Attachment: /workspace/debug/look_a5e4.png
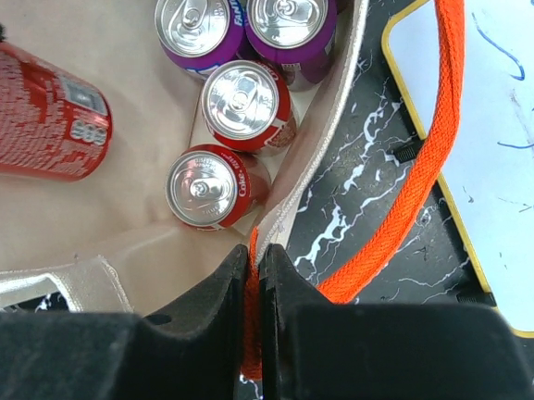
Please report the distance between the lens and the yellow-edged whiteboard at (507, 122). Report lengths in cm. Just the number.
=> 27
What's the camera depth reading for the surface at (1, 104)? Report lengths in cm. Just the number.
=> 16
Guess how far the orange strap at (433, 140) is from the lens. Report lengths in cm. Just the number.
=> 12
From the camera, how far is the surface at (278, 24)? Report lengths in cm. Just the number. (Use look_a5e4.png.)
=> 24
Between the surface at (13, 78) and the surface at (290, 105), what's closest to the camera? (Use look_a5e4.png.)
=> surface at (13, 78)
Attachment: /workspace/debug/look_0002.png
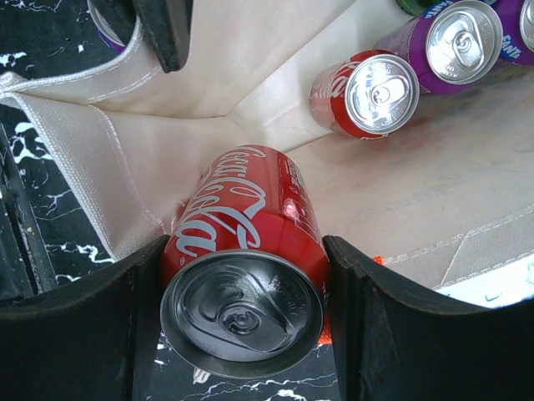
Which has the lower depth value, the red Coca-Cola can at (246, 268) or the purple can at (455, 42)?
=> red Coca-Cola can
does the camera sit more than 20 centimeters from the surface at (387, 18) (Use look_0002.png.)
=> yes
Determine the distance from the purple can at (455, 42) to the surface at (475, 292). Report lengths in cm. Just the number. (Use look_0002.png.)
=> 24
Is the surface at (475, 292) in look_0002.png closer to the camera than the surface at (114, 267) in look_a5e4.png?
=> no
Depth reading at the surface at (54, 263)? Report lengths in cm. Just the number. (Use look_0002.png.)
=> 37
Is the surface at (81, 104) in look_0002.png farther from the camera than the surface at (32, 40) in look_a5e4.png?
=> no
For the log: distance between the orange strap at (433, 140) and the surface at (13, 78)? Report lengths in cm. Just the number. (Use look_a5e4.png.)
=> 18
